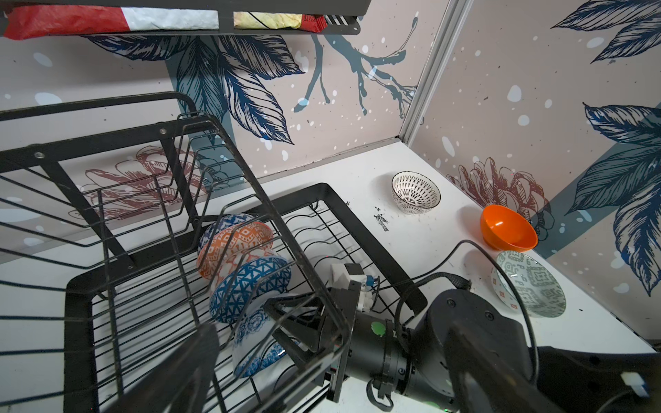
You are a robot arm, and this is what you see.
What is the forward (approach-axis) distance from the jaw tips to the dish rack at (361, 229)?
Roughly 306 millimetres ahead of the tips.
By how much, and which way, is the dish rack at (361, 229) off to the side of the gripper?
65 millimetres right to line up with the dish rack at (361, 229).
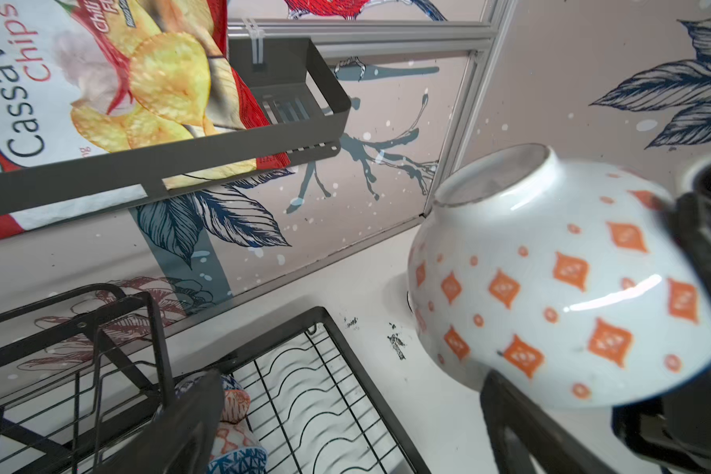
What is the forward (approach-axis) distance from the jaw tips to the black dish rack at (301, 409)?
Roughly 184 millimetres ahead of the tips.
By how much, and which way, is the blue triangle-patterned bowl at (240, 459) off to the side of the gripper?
118 millimetres left to line up with the blue triangle-patterned bowl at (240, 459).
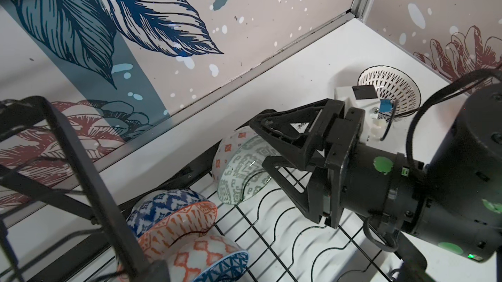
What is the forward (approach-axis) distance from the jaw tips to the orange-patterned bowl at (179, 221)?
Roughly 125 millimetres ahead of the tips.
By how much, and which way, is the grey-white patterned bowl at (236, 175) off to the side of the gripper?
56 millimetres left to line up with the grey-white patterned bowl at (236, 175).
